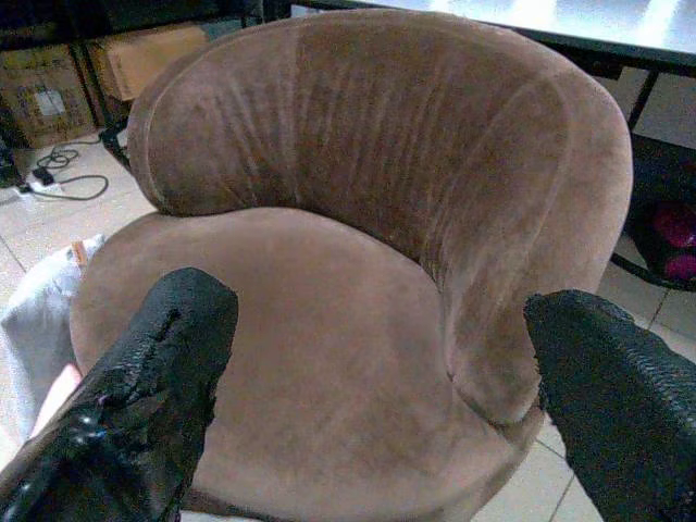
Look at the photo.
How much further from the camera does pixel (462, 206) appear to be than pixel (489, 319) (millimetres)? No need to be exact. -> 145
In this picture, how far from the camera is pixel (344, 228) (millimetres)? No need to be exact. -> 837
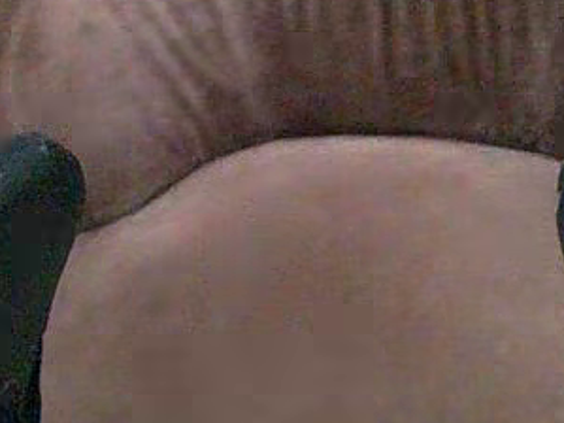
How much further from the camera does pixel (168, 152) appear to be than pixel (338, 337) (millimetres)? No need to be exact. -> 204
In this picture, how far from the camera is pixel (378, 246) (millimetres)? No need to be exact. -> 708
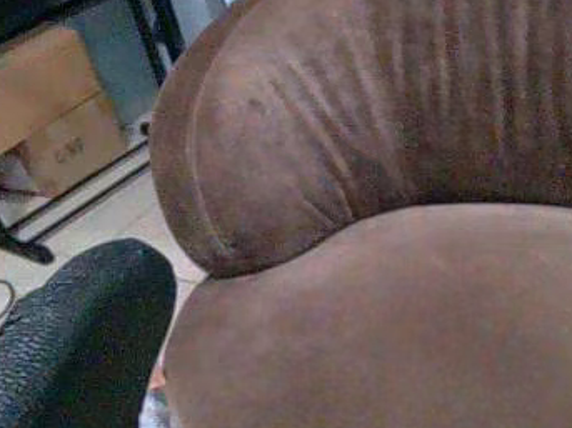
In this picture, how far from the camera is pixel (346, 312) (millimetres)? No need to be exact. -> 733
